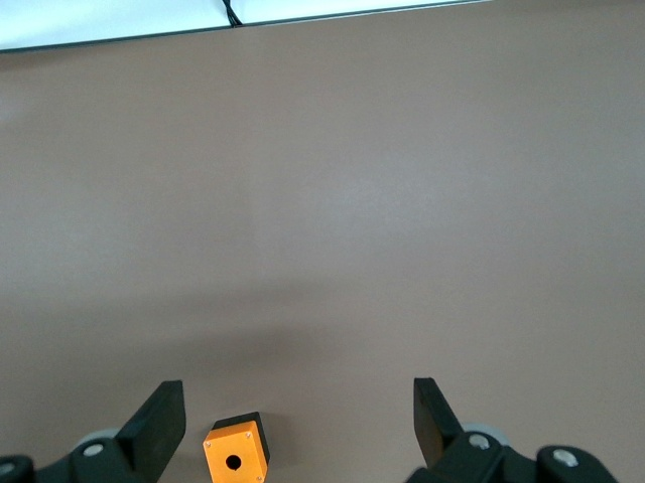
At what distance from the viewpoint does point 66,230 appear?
60.8cm

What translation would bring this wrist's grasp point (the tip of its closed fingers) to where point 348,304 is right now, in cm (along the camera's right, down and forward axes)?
(4.7, 3.5, 44.2)

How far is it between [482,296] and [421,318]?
100mm

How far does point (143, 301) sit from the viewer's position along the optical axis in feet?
1.999

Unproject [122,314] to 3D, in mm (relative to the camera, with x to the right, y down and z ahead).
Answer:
(-319, 113, 610)

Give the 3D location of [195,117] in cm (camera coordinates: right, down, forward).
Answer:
(-20.1, -19.5, 60.1)

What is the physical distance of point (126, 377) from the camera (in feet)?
2.009

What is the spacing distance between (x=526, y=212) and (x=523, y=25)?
0.287 metres

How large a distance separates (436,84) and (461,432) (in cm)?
58.3

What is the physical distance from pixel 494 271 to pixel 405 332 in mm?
167

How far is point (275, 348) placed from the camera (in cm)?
60.9

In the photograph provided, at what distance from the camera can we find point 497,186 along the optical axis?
59.8 centimetres

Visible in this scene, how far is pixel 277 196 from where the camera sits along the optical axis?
603 millimetres

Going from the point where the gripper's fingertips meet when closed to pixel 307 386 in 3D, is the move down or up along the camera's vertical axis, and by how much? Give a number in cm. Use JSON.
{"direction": "down", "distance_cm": 16.6}

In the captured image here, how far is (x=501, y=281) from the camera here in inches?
23.68

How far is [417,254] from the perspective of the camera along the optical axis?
60.3 centimetres

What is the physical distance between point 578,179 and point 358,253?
35.9 cm

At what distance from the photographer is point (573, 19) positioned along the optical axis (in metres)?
0.590

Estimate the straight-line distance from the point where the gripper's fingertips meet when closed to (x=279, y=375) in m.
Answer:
0.474

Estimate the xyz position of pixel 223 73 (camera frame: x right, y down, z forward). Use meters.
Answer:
(-0.157, -0.262, 0.600)

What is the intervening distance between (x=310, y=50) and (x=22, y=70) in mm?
451

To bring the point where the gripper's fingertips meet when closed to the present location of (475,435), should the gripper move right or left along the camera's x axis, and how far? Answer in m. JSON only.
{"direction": "right", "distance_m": 0.052}
